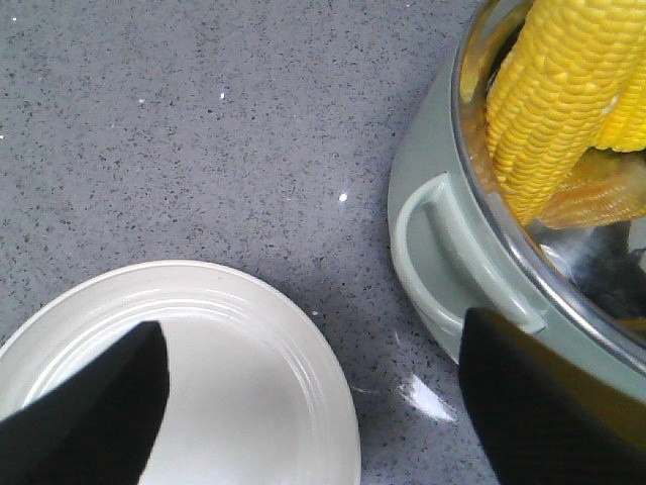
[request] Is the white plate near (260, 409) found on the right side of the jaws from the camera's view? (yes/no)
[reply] No.
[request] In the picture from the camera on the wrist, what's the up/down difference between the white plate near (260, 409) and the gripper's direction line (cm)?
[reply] 12.5 cm down.
